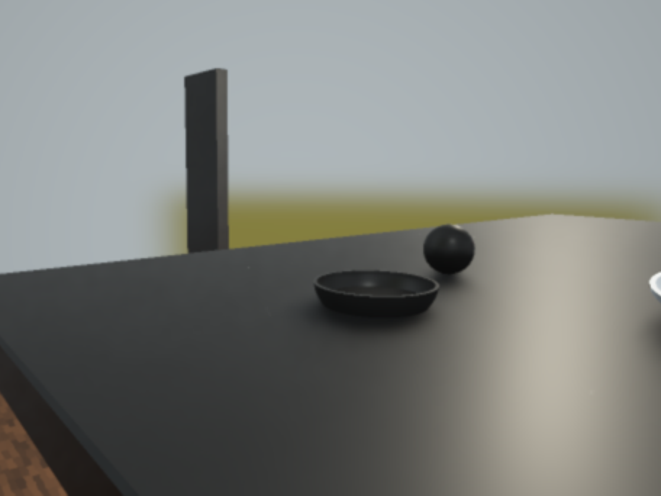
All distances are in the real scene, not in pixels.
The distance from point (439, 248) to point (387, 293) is 8.5 cm.
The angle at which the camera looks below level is 9 degrees.
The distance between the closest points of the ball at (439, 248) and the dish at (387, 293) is 6.0 cm.
